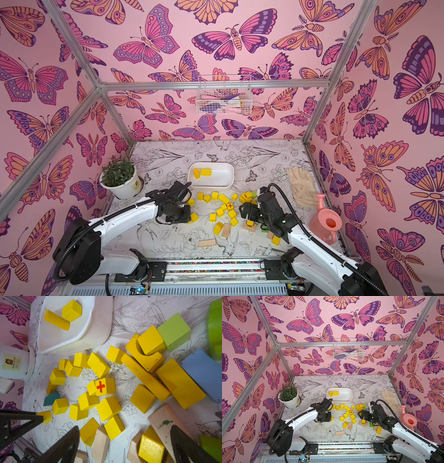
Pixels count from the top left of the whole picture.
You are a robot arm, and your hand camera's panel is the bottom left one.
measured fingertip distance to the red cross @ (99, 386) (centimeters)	10.6
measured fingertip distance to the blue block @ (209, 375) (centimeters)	11.6
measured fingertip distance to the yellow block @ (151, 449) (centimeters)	6.0
